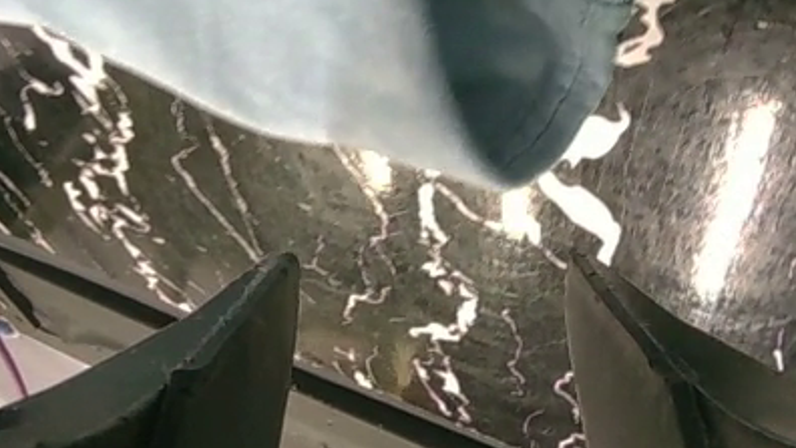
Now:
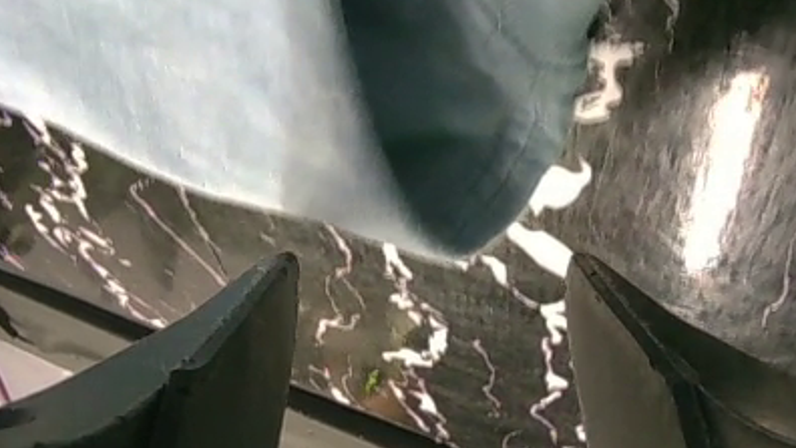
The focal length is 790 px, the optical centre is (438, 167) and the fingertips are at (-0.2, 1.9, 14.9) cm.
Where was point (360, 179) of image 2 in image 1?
[424, 99]
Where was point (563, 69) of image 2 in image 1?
[611, 6]
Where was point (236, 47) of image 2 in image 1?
out of view
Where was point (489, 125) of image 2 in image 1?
[537, 67]
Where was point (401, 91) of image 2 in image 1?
[455, 34]
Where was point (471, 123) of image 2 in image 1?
[519, 66]
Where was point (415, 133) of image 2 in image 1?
[468, 72]
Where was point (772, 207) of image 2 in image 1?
out of view
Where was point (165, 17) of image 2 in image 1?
out of view
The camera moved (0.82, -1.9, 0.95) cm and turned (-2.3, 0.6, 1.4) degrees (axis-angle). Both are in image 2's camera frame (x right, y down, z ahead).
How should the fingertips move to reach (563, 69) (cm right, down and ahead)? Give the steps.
Same point in image 1: (611, 6)
Lens distortion: small
Corrected for the turn = (611, 6) rotated by (2.3, -0.6, -1.4) degrees = (599, -31)
Shift in y = -31 - 69 = -100 px
Pixels from centre = -31 - 167 = -198 px
Depth = (focal length · move down - pixels from centre · move ahead) / shift = (790 · (-1.9) - (-198) · 0.95) / (-100) = (-1501 - (-188.1)) / (-100) = -1312.9 / (-100) = 13.1 cm
Right of the camera = (x - centre x) · depth / focal length = (563 - 438) · 13.1 / 790 = 2.1 cm
Down from the camera = (y - centre y) · depth / focal length = (69 - 167) · 13.1 / 790 = -1.6 cm
Offset = (right, down, depth) - fingertips = (2.1, -1.6, 13.1) - (-0.2, 1.9, 14.9) = (2.3, -3.5, -1.8) cm
If I closed now, would that point be between the fingertips? no
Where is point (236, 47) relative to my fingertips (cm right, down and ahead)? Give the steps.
Same point in image 1: out of view, so can't triangulate
Depth ≈ 13.7 cm
Right of the camera = (x - centre x) · depth / focal length = (236 - 438) · 13.7 / 790 = -3.5 cm
Down from the camera = (y - centre y) · depth / focal length = (47 - 167) · 13.7 / 790 = -2.1 cm
Offset = (right, down, depth) - fingertips = (-3.5, -2.1, 13.7) - (-0.2, 1.9, 14.9) = (-3.3, -4.0, -1.2) cm
If I closed now, would that point be between the fingertips? no
